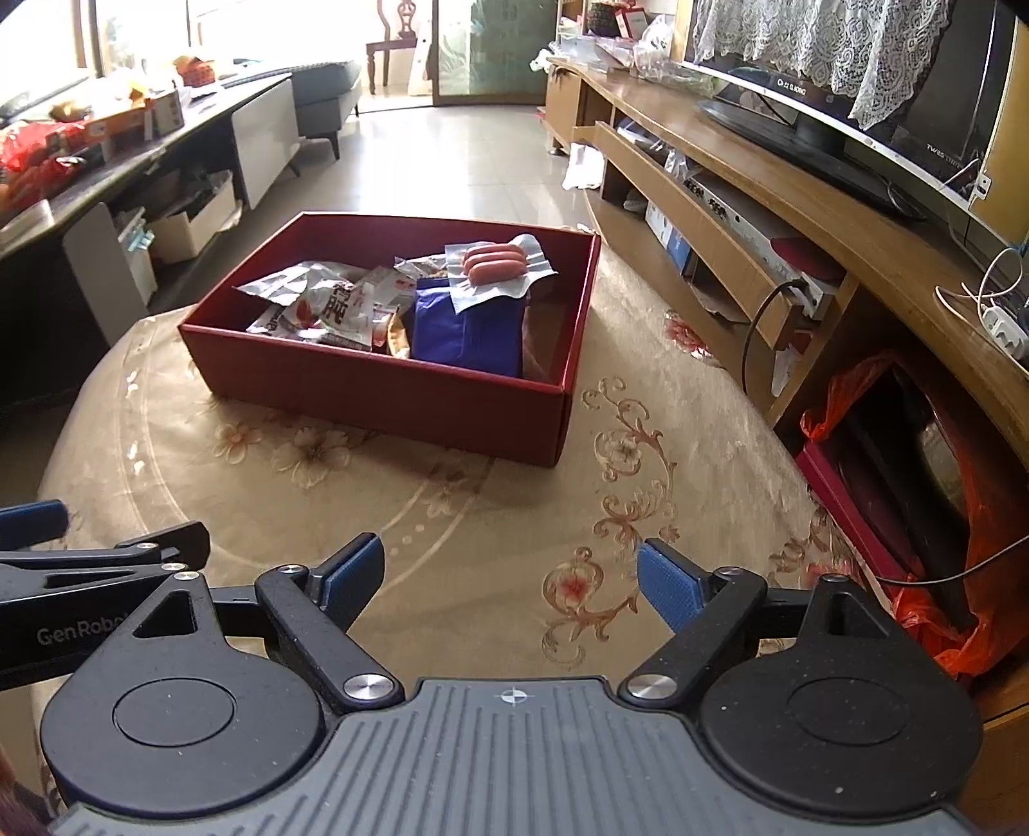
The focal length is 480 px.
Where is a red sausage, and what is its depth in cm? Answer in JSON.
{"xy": [494, 271], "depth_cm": 28.8}
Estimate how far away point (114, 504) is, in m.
0.257
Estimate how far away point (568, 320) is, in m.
0.383
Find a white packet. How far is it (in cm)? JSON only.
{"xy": [462, 294], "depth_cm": 28.6}
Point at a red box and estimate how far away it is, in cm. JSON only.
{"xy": [516, 419], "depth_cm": 26.6}
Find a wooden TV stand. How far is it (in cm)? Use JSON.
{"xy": [894, 265], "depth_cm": 30.9}
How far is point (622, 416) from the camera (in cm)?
32.6
